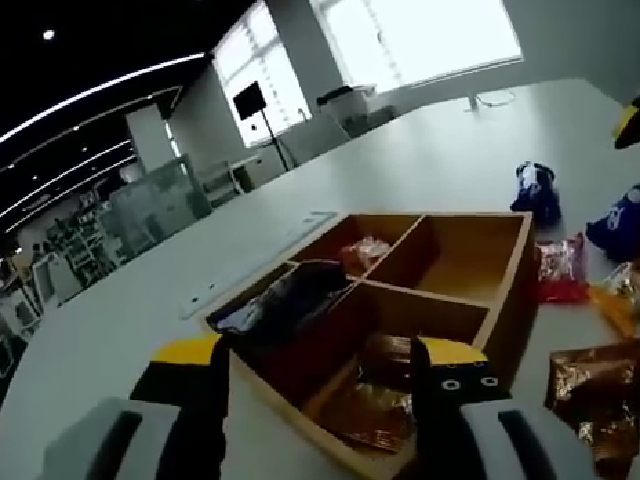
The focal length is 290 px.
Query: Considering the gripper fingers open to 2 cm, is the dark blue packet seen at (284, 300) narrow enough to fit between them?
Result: No
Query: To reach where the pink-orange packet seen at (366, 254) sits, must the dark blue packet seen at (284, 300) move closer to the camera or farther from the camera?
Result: farther
